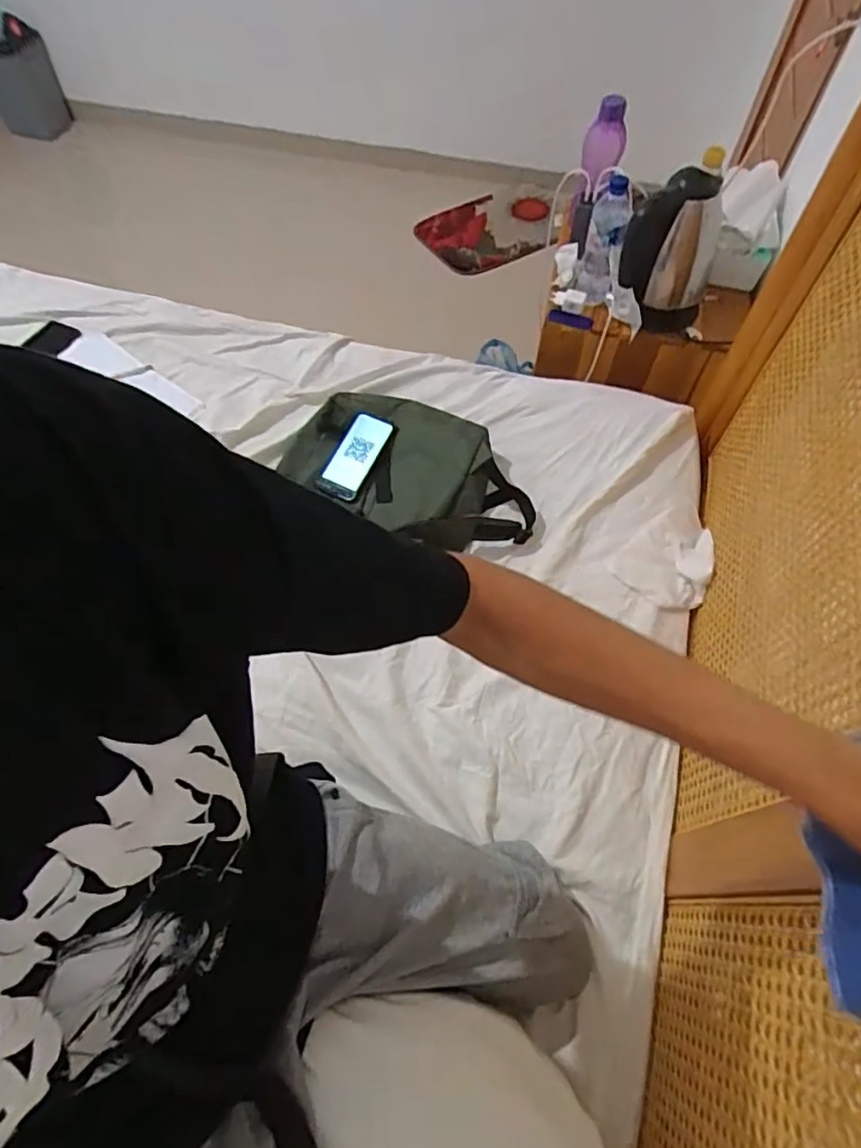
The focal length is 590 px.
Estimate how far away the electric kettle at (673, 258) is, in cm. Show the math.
Edge pixels: (692, 165), (652, 334)
True size parallel to the image plane ~ 31.1 cm
Size in the image = sqrt((692 - 652)**2 + (334 - 165)**2) = 174 px
Depth = focal length * true size / size in the image = 590 * 31.1 / 174 = 105.5 cm
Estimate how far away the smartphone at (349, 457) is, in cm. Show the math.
Edge pixels: (377, 417), (331, 498)
True size parallel to the image plane ~ 16.1 cm
Size in the image = sqrt((377 - 331)**2 + (498 - 417)**2) = 93 px
Depth = focal length * true size / size in the image = 590 * 16.1 / 93 = 102.1 cm
